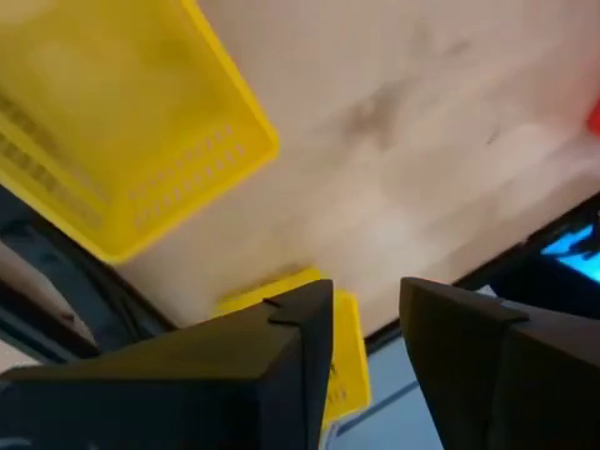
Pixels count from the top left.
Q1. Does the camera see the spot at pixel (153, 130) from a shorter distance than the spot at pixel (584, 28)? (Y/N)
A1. Y

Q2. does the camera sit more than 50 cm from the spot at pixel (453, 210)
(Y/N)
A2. N

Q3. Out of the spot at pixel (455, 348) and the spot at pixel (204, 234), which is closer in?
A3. The spot at pixel (455, 348)

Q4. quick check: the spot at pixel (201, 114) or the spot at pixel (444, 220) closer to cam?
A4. The spot at pixel (201, 114)

